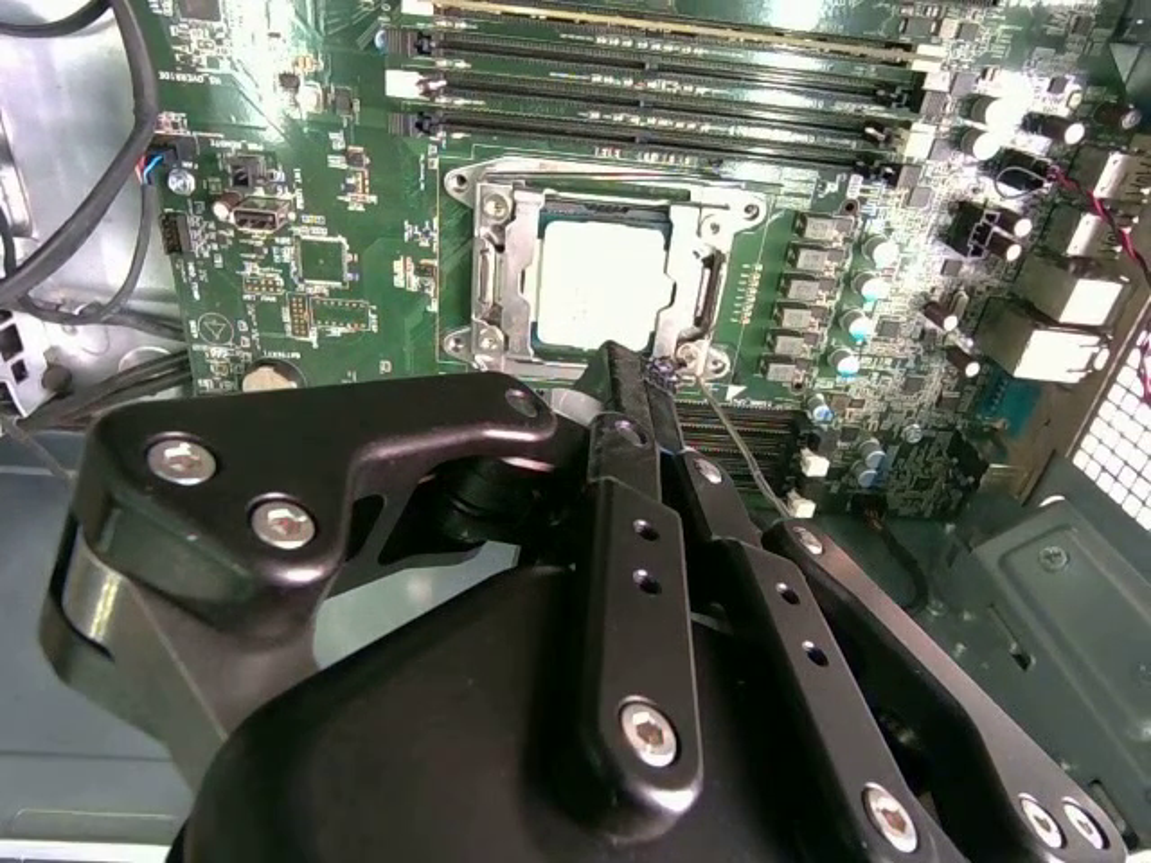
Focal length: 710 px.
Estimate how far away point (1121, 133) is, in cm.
21.3
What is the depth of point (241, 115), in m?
0.21
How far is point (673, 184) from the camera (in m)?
0.22
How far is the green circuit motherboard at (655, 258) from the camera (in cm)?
23.6
